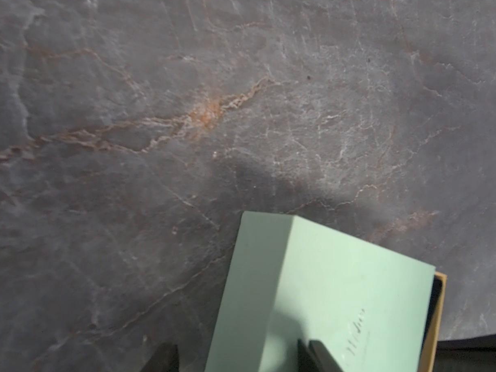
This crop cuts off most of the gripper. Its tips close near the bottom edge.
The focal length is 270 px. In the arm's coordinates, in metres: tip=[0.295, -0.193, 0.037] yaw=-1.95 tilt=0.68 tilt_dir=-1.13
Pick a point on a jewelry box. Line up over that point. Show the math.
Jewelry box: at (347, 291)
Spot straight below the gripper: (233, 358)
Offset right in the picture ≈ 0.045 m
Offset up in the picture ≈ 0.018 m
Picture right, in the arm's axes = (cos(yaw), sin(yaw)) = (cos(-1.95), sin(-1.95)) = (-0.370, -0.929)
Picture up, in the arm's axes = (-sin(yaw), cos(yaw)) = (0.929, -0.370)
Move = offset right * picture right + offset up * picture up = 0.045 * (-0.370, -0.929) + 0.018 * (0.929, -0.370) = (0.000, -0.048) m
New position = tip + move = (0.295, -0.193) + (0.000, -0.048) = (0.295, -0.241) m
Distance to move = sqrt(0.000^2 + (-0.048)^2) = 0.048 m
Lined up before moving (within 0.02 m)? 0.048 >= 0.02, so no
